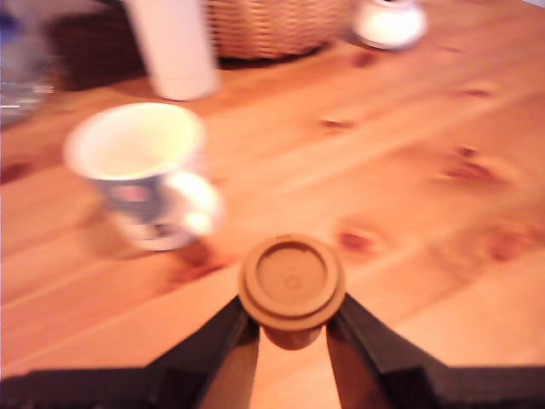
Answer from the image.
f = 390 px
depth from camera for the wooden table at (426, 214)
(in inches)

11.7 inches

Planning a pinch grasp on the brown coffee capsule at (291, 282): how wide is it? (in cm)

3.0 centimetres

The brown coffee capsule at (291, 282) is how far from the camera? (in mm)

107 millimetres

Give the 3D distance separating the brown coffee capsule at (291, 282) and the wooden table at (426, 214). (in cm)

22.2 centimetres

